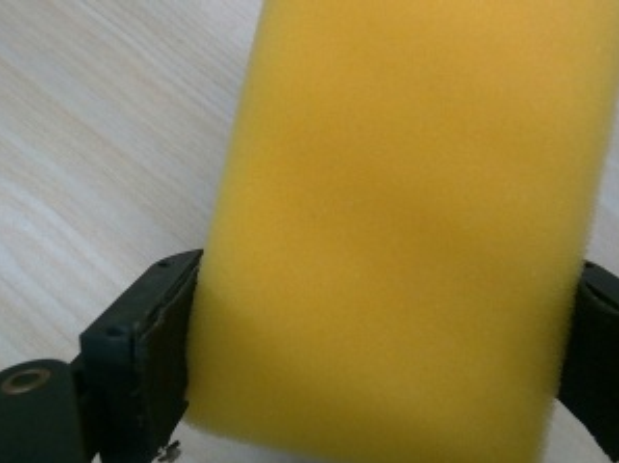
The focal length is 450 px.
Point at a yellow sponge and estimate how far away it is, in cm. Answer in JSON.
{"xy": [393, 258], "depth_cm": 7.9}
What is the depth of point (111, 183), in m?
0.148
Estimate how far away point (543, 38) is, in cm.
7.8
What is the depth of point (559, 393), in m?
0.086
